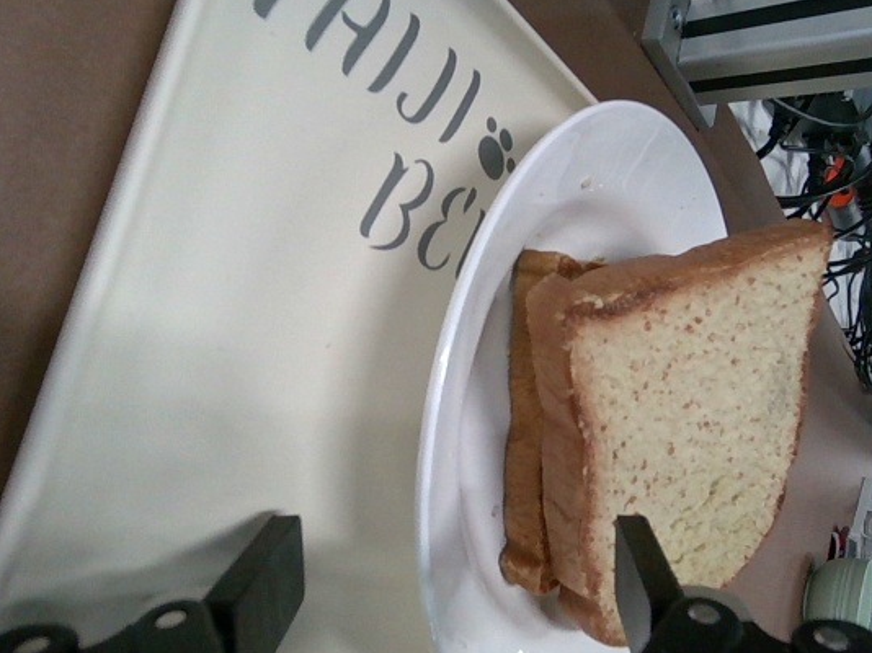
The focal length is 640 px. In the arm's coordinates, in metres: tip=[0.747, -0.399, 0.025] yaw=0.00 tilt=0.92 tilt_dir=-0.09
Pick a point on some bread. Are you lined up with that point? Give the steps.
Bread: pixel (673, 356)
Spot straight below the gripper: (448, 533)
Offset right in the picture ≈ 0.068 m
Offset up in the picture ≈ 0.038 m
Picture right, in the arm's axes = (cos(yaw), sin(yaw)) = (cos(0.00), sin(0.00)) = (1.000, 0.000)
Picture up, in the arm's axes = (-sin(yaw), cos(yaw)) = (0.000, 1.000)
Move = offset right × picture right + offset up × picture up = 0.068 × (1.000, 0.000) + 0.038 × (0.000, 1.000) = (0.068, 0.038) m
Target = tip + move = (0.747, -0.399) + (0.068, 0.038) = (0.815, -0.361) m
Distance to move = √(0.068² + 0.038²) = 0.078 m
Lined up (within 0.02 m)? 0.078 ≥ 0.02, so no
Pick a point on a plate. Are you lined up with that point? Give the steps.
Plate: pixel (614, 185)
Spot straight below the gripper: (448, 533)
Offset right in the picture ≈ 0.097 m
Offset up in the picture ≈ 0.091 m
Picture right, in the arm's axes = (cos(yaw), sin(yaw)) = (cos(0.00), sin(0.00)) = (1.000, 0.000)
Picture up, in the arm's axes = (-sin(yaw), cos(yaw)) = (0.000, 1.000)
Move = offset right × picture right + offset up × picture up = 0.097 × (1.000, 0.000) + 0.091 × (0.000, 1.000) = (0.097, 0.091) m
Target = tip + move = (0.747, -0.399) + (0.097, 0.091) = (0.844, -0.308) m
Distance to move = √(0.097² + 0.091²) = 0.133 m
Lined up (within 0.02 m)? 0.133 ≥ 0.02, so no
